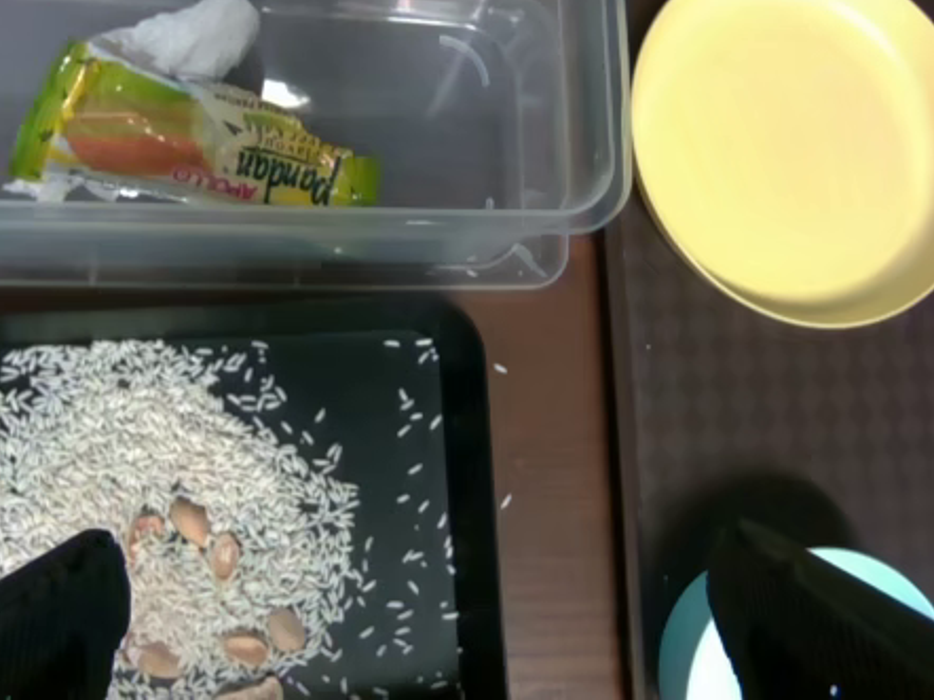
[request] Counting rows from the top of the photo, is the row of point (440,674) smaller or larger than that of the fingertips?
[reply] larger
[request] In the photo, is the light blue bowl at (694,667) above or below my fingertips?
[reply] below
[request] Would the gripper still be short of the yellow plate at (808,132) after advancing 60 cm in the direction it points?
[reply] no
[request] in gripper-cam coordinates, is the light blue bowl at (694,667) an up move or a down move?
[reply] down
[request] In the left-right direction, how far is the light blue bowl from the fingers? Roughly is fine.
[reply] right by 12 cm
